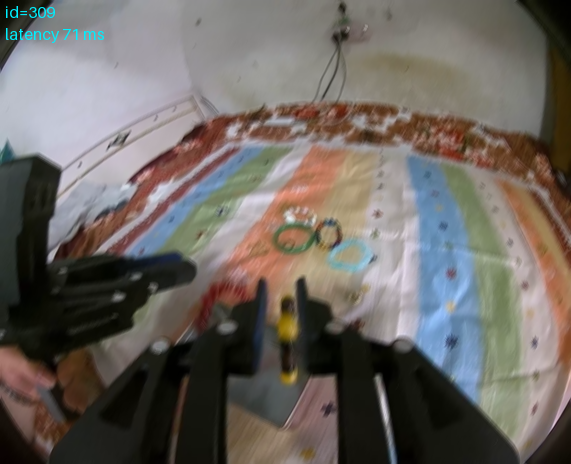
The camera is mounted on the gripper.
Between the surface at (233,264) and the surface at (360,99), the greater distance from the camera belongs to the surface at (360,99).
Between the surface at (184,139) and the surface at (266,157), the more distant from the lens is the surface at (184,139).
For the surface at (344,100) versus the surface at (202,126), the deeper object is the surface at (202,126).
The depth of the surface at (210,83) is 104.3 cm.
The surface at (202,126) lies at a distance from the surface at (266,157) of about 62.0 cm.
